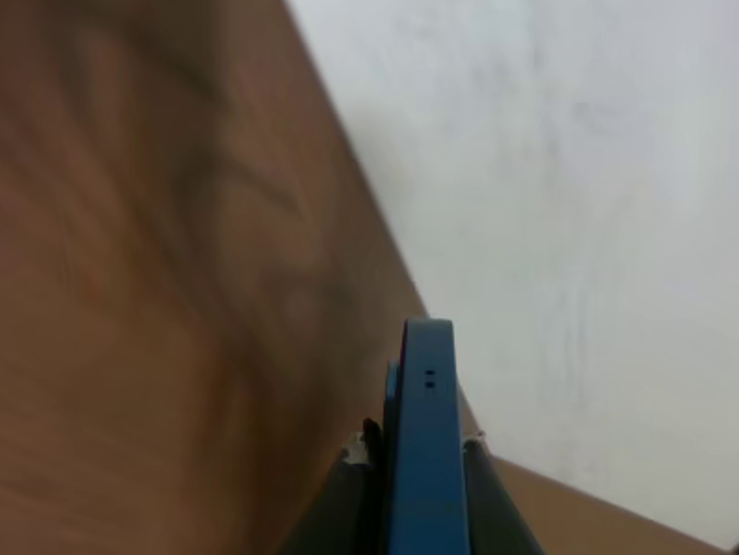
Who's closer to the camera, the spot at (261, 453) or the spot at (203, 194)?
=> The spot at (203, 194).
Who's closer to the camera, the spot at (669, 446) or the spot at (591, 38)?
=> The spot at (591, 38).
Who's closer to the camera, the spot at (410, 440) or the spot at (384, 138)?
=> The spot at (410, 440).
From the spot at (261, 453), how far is the spot at (410, 440), in m? A rough figure will do.
=> Approx. 0.37 m.
Could you estimate how far the spot at (201, 535) is from the camera, in m? A rough figure will do.
=> Approx. 0.40 m.
